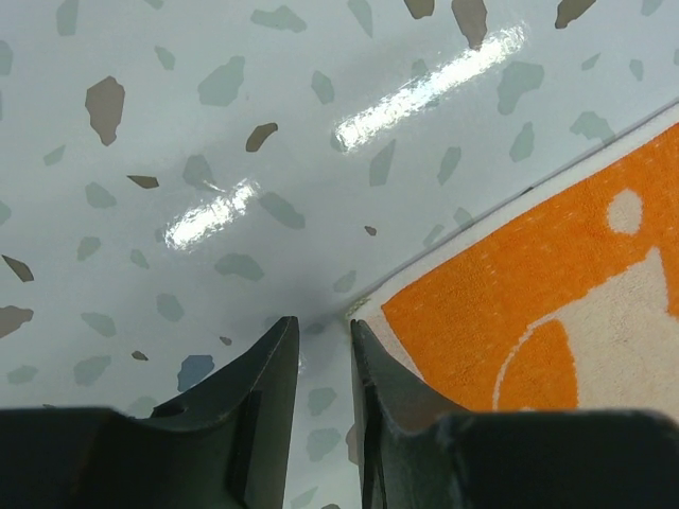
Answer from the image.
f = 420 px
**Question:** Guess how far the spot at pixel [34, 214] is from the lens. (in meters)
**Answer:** 0.148

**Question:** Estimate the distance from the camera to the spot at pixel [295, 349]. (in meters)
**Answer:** 0.142

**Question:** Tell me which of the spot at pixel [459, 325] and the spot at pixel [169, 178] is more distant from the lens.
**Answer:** spot at pixel [459, 325]

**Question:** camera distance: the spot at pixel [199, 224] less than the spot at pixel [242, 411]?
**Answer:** no

